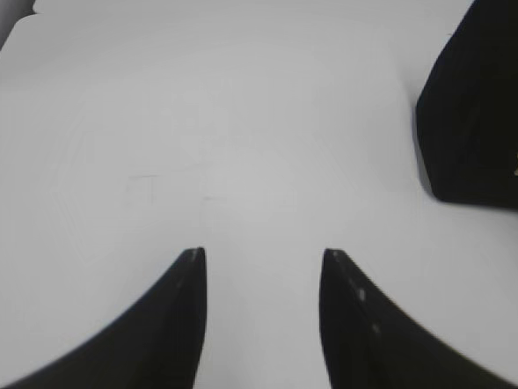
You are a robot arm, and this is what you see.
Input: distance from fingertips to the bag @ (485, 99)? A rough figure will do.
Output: 240 mm
